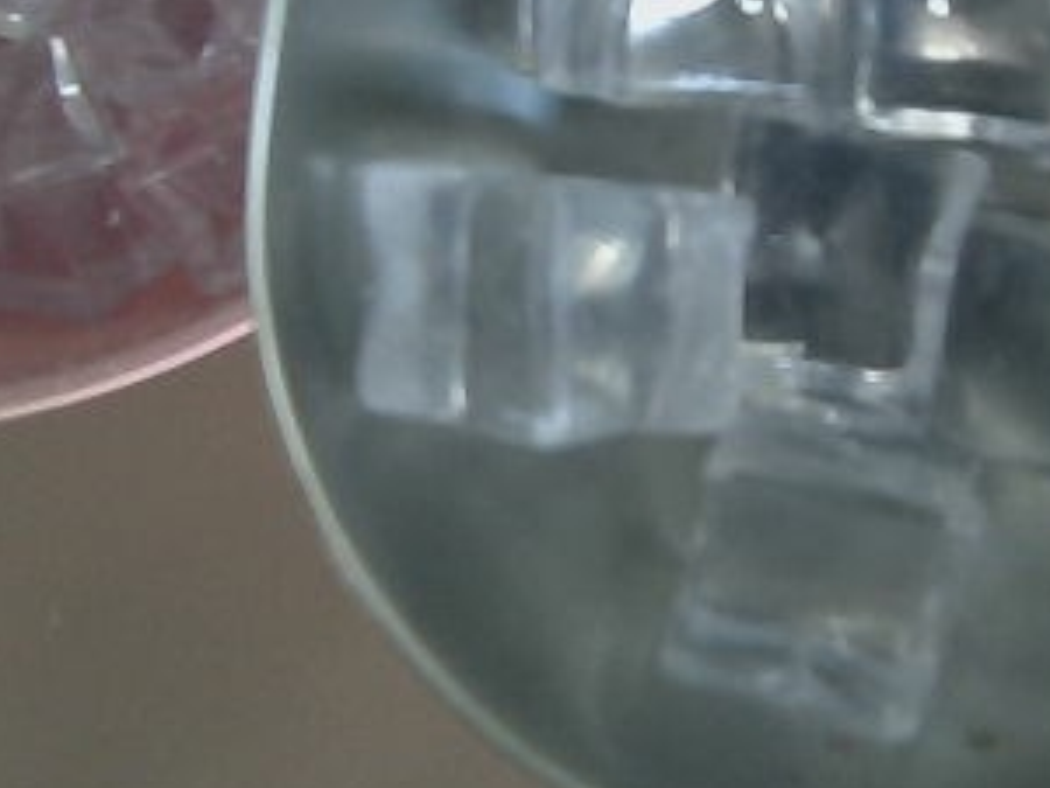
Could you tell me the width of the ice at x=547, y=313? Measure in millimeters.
30mm.
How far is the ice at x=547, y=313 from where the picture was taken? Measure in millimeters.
132mm.
